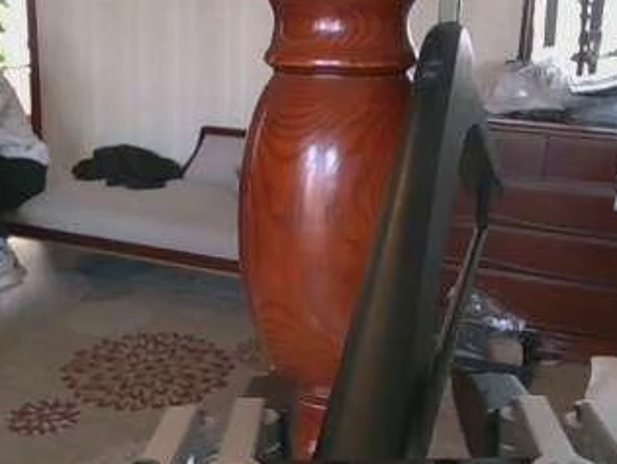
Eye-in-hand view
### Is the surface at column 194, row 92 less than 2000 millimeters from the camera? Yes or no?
No

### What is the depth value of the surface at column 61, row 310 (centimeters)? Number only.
315.3

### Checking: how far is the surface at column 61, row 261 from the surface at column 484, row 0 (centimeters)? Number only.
225.4

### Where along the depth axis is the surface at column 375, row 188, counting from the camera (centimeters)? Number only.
29.3

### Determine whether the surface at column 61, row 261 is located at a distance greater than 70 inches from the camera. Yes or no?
Yes

